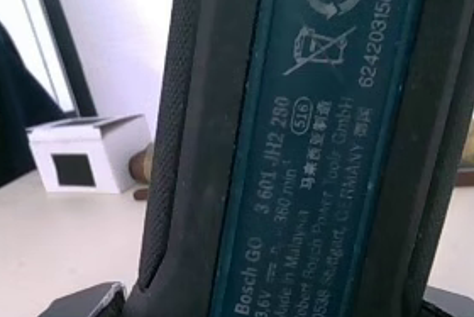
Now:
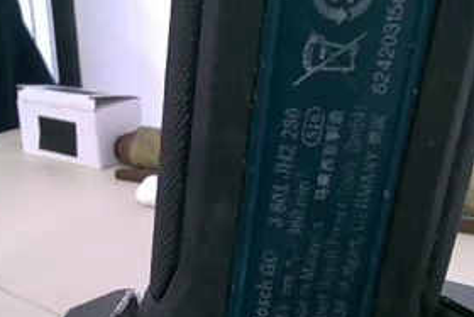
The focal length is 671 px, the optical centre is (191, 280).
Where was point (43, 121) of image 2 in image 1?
[56, 158]
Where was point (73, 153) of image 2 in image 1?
[91, 183]
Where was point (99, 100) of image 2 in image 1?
[104, 127]
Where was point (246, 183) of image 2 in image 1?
moved
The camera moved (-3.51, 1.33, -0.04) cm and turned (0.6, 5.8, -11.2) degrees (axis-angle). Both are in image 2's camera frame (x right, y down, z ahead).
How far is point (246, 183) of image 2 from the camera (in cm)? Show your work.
Same point in image 1: it moved, so can't triangulate
Depth by eye ≈ 6.8 cm
